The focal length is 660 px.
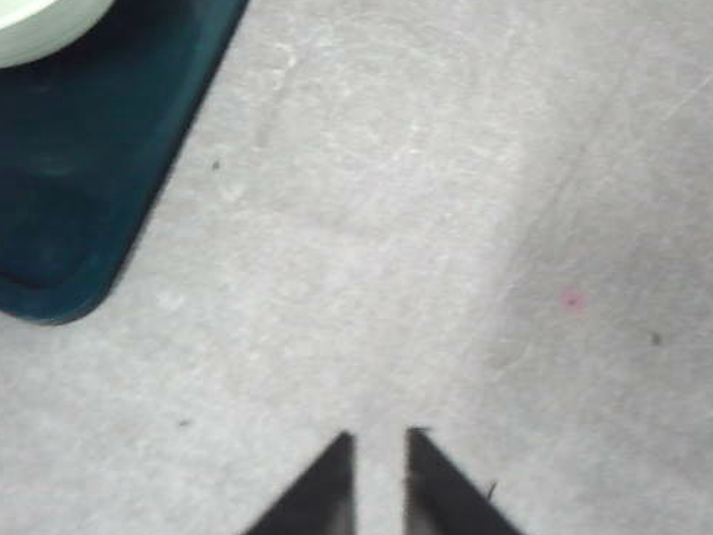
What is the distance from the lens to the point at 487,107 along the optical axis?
0.289 meters

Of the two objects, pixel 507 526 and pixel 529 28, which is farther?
pixel 529 28

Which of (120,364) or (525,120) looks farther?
(525,120)

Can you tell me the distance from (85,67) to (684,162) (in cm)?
25.8

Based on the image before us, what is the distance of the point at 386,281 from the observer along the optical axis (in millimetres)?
271

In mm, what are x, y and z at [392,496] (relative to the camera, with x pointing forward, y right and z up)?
(251, 14, -88)

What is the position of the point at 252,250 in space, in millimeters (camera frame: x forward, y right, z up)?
(272, -43, 7)

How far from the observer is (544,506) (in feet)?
0.826

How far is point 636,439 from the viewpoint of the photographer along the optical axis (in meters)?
0.259

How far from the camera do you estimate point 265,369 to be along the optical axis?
0.261m

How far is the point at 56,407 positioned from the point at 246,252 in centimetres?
9.3

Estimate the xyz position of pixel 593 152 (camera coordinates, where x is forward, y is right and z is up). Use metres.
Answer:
(0.286, 0.103, 0.050)

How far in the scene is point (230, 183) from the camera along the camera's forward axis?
278 mm

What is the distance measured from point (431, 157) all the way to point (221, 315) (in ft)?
0.361

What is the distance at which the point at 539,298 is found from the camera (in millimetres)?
271

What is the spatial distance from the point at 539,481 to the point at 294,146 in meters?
0.169

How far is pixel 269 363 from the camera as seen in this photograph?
0.262m

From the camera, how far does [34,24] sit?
0.218m

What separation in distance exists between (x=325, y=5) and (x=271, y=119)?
5.9 centimetres

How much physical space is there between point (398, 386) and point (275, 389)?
4.9 cm

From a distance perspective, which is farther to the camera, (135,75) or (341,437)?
(135,75)

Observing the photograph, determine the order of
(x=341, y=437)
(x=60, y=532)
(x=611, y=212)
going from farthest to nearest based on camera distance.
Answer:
(x=611, y=212) → (x=60, y=532) → (x=341, y=437)

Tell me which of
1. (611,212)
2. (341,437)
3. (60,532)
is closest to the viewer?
(341,437)
